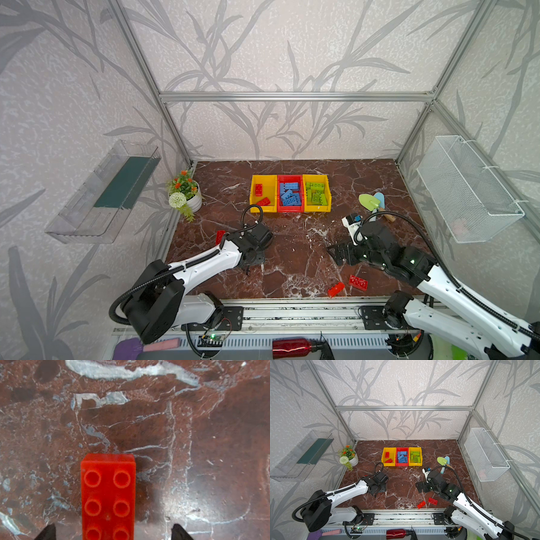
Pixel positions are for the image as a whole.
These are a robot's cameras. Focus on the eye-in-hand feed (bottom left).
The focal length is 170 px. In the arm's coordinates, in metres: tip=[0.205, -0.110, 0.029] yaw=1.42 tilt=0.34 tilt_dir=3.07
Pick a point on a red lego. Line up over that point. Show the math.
Red lego: at (107, 510)
Going straight down, the gripper lands at: (111, 532)
Error right in the picture ≈ -0.002 m
Error up in the picture ≈ 0.012 m
Picture right, in the arm's axes = (cos(yaw), sin(yaw)) = (cos(1.42), sin(1.42)) = (0.150, 0.989)
Picture up, in the arm's axes = (-sin(yaw), cos(yaw)) = (-0.989, 0.150)
Move = error right × picture right + error up × picture up = -0.002 × (0.150, 0.989) + 0.012 × (-0.989, 0.150) = (-0.012, 0.000) m
New position = tip + move = (0.205, -0.110) + (-0.012, 0.000) = (0.193, -0.110) m
Distance to move = √((-0.012)² + 0.000²) = 0.012 m
Lined up before moving (within 0.02 m)? 0.012 < 0.02, so yes
